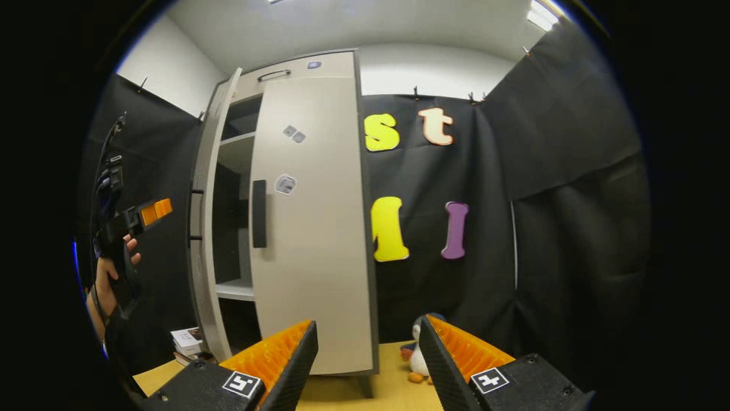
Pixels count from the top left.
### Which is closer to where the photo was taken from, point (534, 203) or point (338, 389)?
Point (338, 389)

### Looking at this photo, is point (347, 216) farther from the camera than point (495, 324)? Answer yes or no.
No

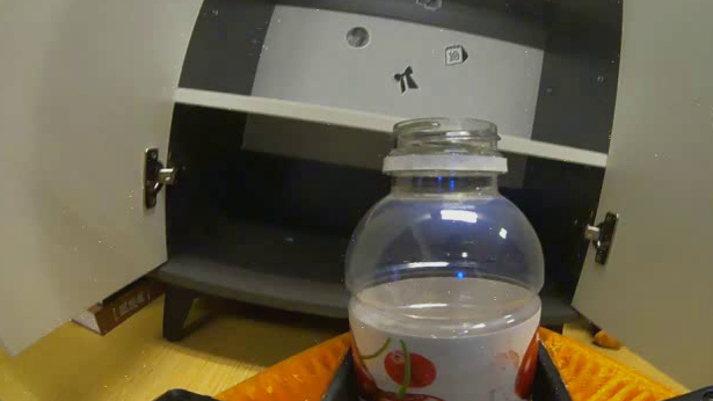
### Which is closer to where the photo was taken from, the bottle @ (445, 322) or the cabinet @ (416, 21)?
The bottle

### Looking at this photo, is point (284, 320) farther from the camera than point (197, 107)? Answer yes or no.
Yes

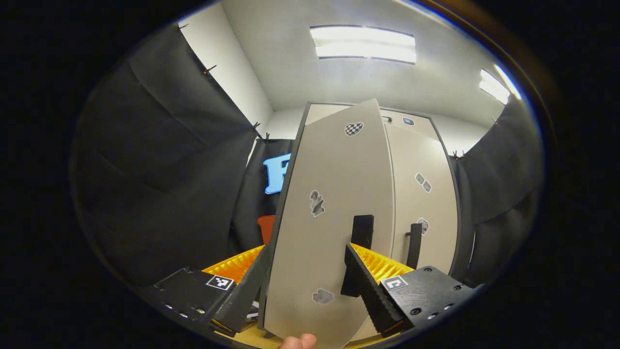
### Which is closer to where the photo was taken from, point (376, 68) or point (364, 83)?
Point (376, 68)

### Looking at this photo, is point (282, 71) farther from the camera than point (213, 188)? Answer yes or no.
Yes

